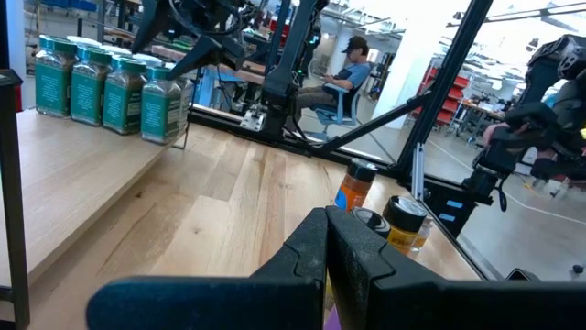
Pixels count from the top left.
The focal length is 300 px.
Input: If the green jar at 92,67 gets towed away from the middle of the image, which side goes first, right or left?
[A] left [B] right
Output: A
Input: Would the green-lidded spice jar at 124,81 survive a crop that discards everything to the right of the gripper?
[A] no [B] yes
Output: B
